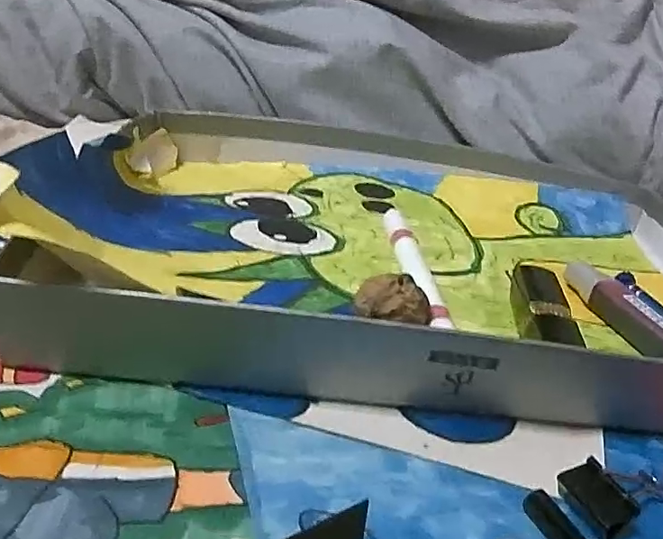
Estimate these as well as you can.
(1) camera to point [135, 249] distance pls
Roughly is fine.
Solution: around 11 inches
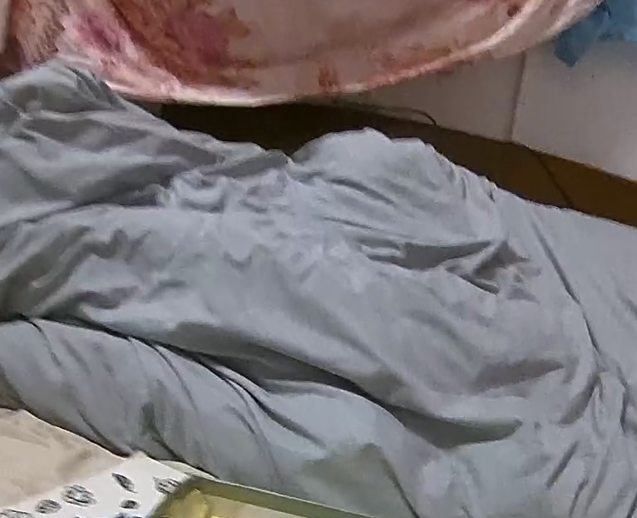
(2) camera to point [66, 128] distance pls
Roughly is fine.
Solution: around 32 inches
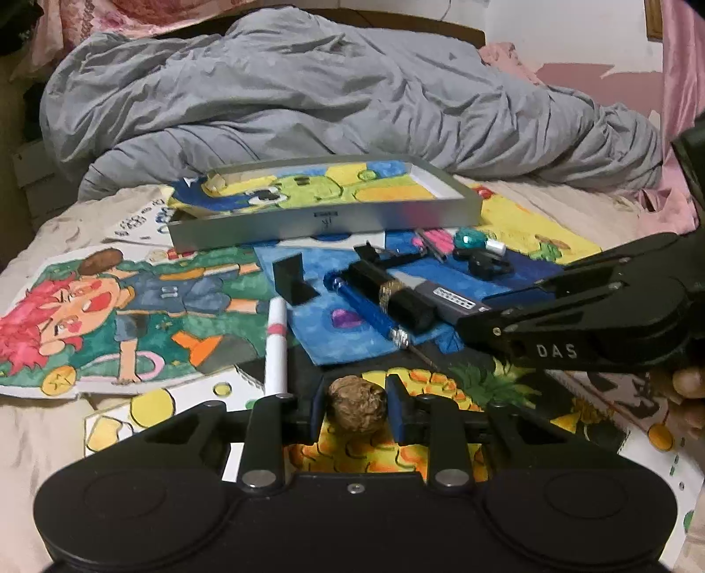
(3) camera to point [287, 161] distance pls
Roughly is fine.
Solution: around 20 inches
